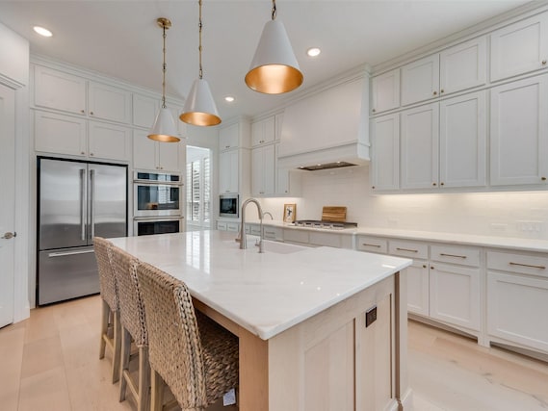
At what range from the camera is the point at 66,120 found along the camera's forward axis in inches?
118

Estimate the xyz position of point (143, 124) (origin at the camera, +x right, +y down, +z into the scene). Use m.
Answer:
(-1.99, -1.22, 3.68)

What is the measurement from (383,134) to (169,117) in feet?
8.09

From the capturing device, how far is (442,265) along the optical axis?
2486 millimetres

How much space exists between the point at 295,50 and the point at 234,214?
2981mm

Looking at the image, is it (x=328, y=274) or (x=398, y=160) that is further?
(x=398, y=160)

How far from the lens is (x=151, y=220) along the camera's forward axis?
3755 millimetres

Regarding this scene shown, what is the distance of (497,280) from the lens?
7.25 ft

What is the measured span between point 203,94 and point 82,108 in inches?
94.9

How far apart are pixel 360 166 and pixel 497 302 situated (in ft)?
6.77

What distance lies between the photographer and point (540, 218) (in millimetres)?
2426

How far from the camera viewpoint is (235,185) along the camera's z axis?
4.89m

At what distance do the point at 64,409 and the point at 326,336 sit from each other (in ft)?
5.73

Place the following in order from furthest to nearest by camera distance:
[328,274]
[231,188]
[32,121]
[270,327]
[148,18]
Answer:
[231,188] → [32,121] → [148,18] → [328,274] → [270,327]

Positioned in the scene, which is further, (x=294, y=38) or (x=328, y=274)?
(x=294, y=38)

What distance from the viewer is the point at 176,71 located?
3.21 m

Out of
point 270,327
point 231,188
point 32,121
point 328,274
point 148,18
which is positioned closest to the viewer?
point 270,327

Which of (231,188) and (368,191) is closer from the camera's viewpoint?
(368,191)

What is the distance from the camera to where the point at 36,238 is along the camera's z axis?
2.78 m

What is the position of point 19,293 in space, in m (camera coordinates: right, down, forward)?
(-2.73, 0.94, 2.54)

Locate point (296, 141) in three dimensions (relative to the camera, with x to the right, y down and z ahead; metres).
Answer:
(0.32, -0.96, 3.77)

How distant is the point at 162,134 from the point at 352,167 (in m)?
2.62

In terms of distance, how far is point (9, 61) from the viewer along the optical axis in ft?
7.89
